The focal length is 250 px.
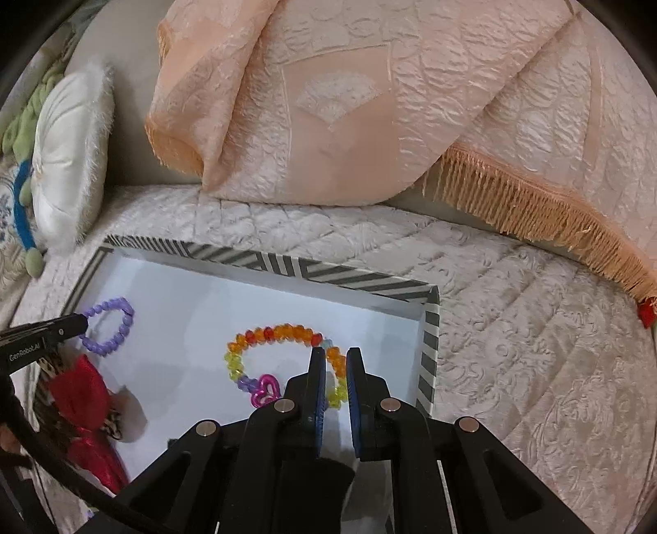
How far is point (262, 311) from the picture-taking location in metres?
0.171

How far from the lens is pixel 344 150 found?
6.82 inches

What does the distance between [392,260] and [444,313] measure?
0.057 metres

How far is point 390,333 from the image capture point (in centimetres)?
15.6

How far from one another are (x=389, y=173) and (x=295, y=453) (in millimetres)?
183

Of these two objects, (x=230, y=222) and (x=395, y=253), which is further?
(x=230, y=222)

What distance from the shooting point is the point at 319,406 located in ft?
0.269

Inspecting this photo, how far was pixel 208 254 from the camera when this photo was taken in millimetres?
172

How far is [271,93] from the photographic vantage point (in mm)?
169

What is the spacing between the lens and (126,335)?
0.169m

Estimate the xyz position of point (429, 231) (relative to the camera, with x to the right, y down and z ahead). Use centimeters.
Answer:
(8.6, -5.3, 20.5)

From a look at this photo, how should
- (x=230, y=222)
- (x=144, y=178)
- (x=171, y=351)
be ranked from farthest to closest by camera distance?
(x=144, y=178) > (x=230, y=222) > (x=171, y=351)

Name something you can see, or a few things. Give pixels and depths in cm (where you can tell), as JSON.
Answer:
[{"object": "peach fringed blanket", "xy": [370, 103], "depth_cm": 13.7}, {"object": "red bow", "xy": [82, 394]}, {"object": "pink heart charm", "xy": [257, 398], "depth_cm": 13.7}]

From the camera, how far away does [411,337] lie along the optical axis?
0.153 m

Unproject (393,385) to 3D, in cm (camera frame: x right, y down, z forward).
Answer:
(3.7, 5.5, 13.8)

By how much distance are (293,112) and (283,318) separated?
0.552 feet

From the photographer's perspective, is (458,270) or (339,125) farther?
(458,270)

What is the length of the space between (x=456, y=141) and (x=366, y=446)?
0.180 m
